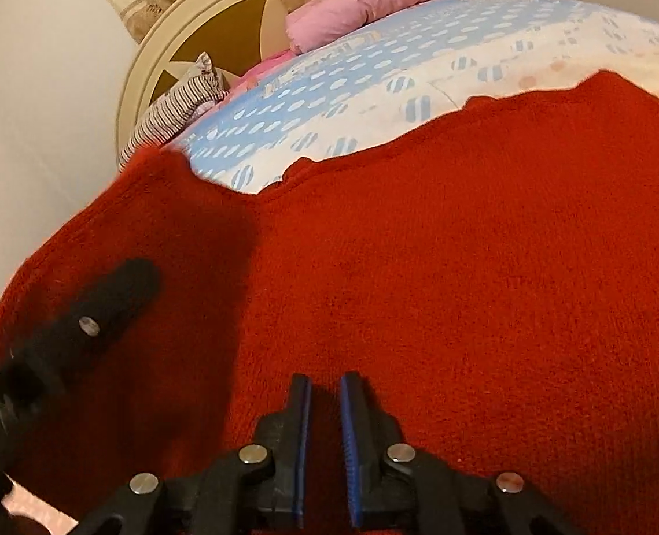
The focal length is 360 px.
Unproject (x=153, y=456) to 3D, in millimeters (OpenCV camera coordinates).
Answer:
(-66, 69, 108)

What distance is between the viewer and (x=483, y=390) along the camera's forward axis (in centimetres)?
8.8

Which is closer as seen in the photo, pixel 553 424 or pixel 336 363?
pixel 553 424

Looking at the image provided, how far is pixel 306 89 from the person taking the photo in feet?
1.734

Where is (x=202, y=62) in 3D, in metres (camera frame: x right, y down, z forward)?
(-0.550, -0.917, 1.322)

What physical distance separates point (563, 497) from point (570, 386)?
1.14 inches

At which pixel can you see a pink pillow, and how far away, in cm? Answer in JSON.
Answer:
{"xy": [360, 4], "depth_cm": 85.1}

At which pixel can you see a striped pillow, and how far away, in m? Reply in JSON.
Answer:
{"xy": [181, 97], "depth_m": 1.245}

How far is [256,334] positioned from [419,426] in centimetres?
7.8

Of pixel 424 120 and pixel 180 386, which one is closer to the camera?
pixel 180 386

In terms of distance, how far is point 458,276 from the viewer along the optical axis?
0.389 ft

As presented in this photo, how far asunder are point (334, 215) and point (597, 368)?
0.452ft

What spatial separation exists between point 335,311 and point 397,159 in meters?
0.104

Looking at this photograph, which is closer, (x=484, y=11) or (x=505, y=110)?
(x=505, y=110)

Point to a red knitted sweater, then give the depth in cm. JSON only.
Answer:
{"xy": [493, 264], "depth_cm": 11.3}

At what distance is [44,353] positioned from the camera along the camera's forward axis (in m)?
0.071

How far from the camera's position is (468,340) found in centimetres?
10.1

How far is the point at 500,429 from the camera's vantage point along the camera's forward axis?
7.8cm

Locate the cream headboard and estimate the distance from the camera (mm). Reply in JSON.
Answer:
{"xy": [203, 22], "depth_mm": 1213}

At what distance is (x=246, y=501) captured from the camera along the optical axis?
0.062m

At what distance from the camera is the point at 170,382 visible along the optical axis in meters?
0.122
